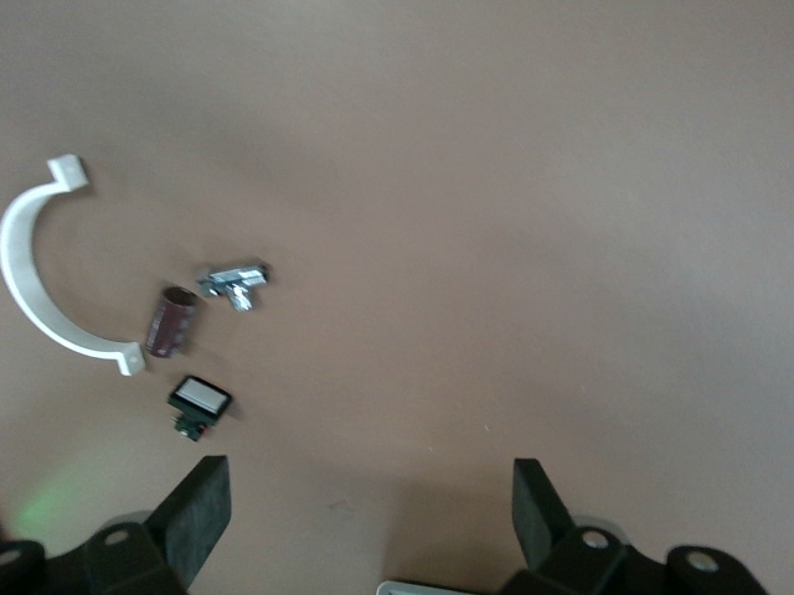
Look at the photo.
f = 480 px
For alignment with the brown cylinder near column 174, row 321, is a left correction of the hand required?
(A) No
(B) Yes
(B) Yes
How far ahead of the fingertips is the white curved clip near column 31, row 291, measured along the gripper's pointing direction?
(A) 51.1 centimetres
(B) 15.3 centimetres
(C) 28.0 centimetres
(C) 28.0 centimetres
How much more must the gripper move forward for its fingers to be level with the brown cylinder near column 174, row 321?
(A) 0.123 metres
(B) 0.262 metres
(B) 0.262 metres
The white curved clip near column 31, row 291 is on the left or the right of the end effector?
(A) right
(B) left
(B) left
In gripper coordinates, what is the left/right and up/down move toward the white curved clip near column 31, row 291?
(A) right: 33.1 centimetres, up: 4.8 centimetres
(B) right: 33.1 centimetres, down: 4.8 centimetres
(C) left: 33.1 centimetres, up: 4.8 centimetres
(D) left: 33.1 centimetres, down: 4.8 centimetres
(C) left: 33.1 centimetres, up: 4.8 centimetres
